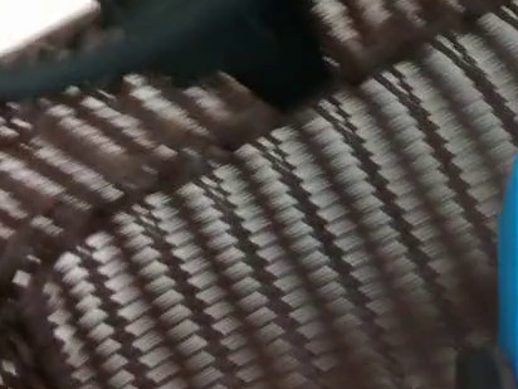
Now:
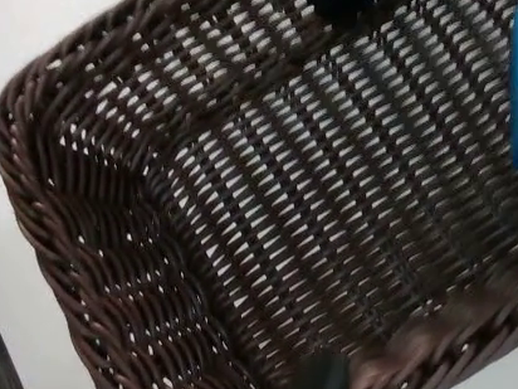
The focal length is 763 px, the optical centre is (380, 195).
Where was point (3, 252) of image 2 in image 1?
out of view
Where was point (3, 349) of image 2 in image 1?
out of view
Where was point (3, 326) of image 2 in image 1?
out of view
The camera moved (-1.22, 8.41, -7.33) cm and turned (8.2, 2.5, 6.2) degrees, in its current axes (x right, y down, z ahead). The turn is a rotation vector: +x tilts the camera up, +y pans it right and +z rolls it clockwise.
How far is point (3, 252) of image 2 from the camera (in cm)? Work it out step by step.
In image 1: out of view, so can't triangulate
Estimated depth ≈ 46.1 cm
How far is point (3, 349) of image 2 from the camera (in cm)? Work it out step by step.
In image 1: out of view, so can't triangulate
Estimated depth ≈ 43.6 cm
